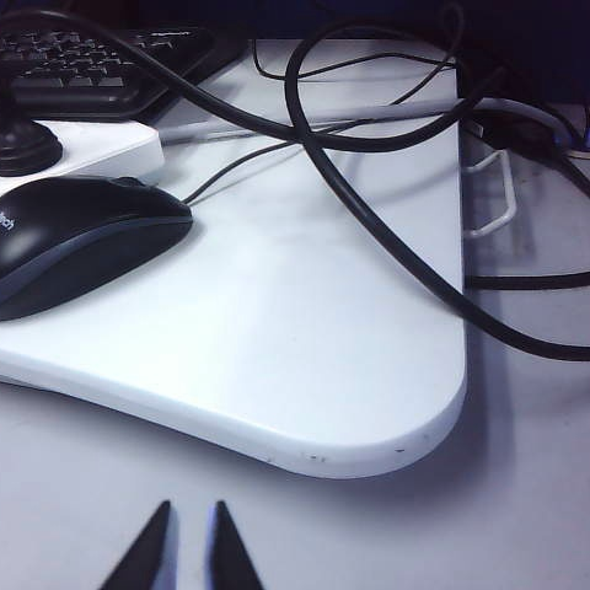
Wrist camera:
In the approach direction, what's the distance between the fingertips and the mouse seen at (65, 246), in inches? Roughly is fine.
6 inches.

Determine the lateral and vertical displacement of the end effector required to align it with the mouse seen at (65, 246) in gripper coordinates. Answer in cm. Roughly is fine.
Go 7 centimetres to the left and 2 centimetres down.

